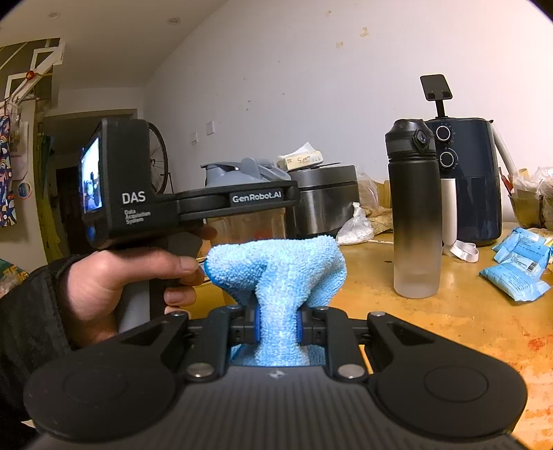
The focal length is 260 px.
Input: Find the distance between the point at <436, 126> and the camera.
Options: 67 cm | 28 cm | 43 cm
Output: 43 cm
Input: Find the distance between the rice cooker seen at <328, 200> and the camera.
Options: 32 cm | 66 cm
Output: 66 cm
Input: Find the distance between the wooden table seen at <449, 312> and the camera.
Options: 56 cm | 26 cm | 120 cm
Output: 26 cm
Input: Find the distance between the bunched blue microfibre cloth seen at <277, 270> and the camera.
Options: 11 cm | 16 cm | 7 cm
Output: 11 cm
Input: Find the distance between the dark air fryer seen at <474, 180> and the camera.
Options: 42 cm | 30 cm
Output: 42 cm
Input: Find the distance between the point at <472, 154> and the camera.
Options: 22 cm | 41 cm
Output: 41 cm
